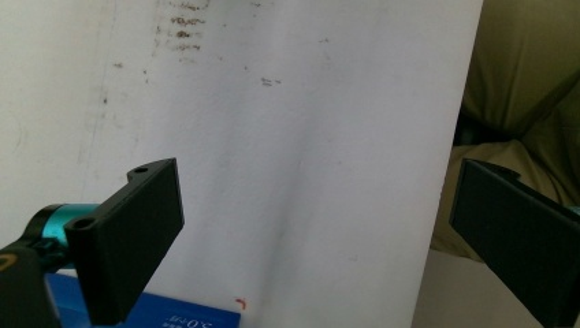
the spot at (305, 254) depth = 9.9 in
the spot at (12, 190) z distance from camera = 9.9 in
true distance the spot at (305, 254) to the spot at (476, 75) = 13.3 in
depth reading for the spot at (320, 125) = 9.8 in
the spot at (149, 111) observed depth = 9.8 in
